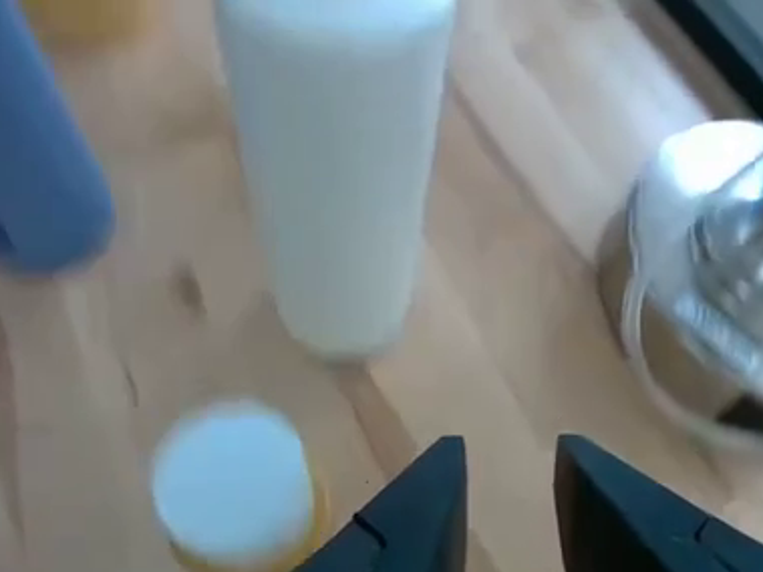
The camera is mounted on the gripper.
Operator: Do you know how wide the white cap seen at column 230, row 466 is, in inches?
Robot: 1.0 inches
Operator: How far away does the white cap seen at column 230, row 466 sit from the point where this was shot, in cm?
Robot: 11.5 centimeters
